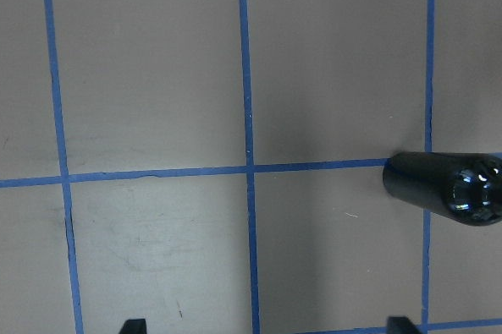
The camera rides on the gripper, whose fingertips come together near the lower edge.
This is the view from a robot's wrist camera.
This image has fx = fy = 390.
I'm teleoperating. How do I nudge the gripper in its own frame to get to the bottle? Roughly is fine. Answer: 199 mm to the right, 34 mm up, 222 mm forward
